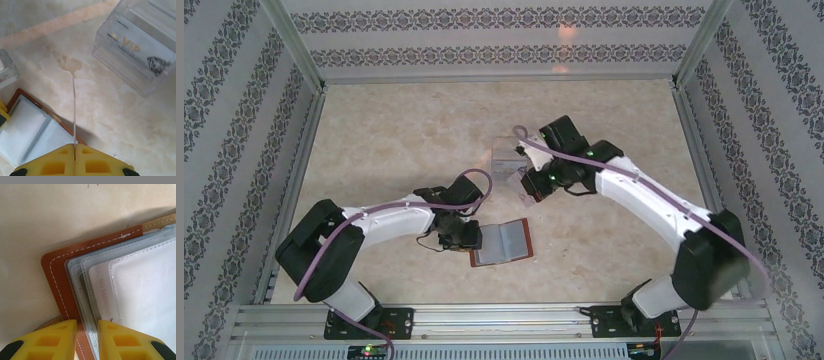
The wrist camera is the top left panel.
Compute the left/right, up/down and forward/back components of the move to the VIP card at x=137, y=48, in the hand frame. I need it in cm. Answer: 8.0cm to the right, then 4.2cm up, then 13.1cm forward
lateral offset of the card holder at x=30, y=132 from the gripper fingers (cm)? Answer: 7.2cm to the left
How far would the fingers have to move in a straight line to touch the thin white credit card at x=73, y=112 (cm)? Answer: 15.0cm
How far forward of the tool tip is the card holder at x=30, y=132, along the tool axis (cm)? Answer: 12.7cm
